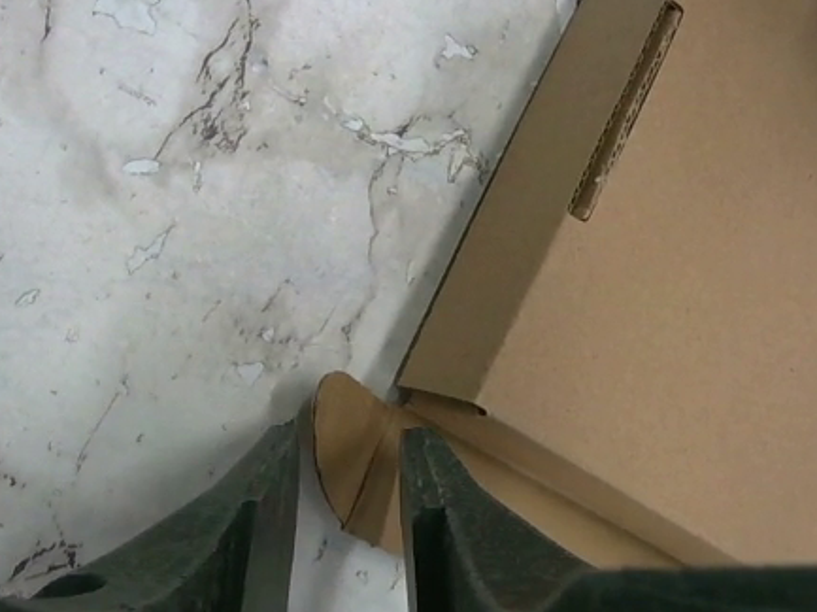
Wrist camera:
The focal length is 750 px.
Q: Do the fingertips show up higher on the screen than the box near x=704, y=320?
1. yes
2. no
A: 2
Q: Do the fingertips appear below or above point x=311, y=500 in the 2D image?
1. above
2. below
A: 1
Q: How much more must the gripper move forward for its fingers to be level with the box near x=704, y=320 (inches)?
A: 0.8 inches
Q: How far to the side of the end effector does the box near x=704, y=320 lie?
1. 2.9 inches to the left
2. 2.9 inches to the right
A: 2
